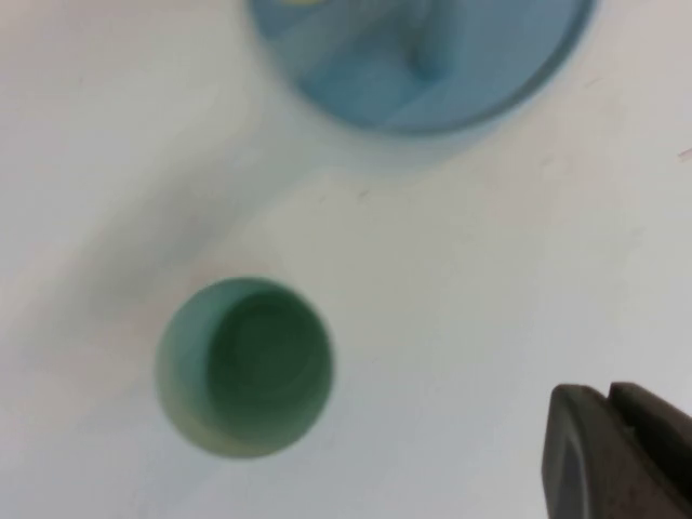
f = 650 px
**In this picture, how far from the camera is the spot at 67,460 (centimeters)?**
Around 40.0 centimeters.

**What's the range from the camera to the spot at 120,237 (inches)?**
That's 15.5 inches.

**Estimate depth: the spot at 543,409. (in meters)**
That's 0.371 meters.

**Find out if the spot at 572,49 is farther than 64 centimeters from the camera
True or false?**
False.

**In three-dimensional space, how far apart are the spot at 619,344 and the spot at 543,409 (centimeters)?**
I'd say 5.6 centimeters.

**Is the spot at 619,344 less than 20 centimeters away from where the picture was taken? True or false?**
False.

